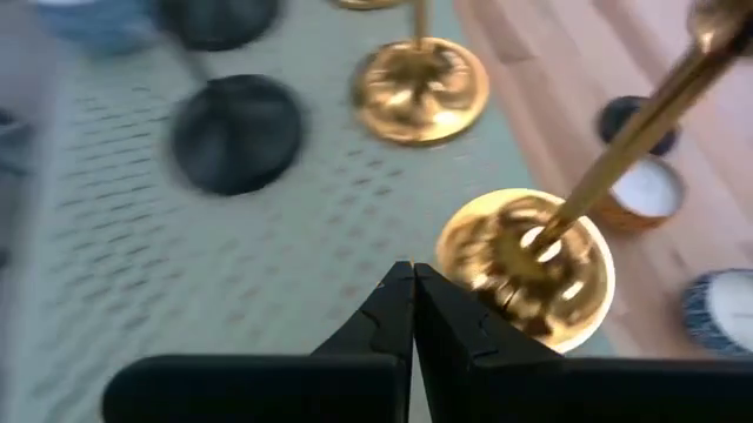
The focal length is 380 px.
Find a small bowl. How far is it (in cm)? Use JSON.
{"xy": [644, 200], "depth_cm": 28.7}
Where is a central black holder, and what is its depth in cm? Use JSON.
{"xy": [215, 24], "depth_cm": 21.2}
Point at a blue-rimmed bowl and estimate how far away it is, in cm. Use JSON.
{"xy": [108, 25], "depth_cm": 19.5}
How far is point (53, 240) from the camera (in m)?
0.169
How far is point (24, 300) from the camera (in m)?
0.158
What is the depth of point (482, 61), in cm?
39.7
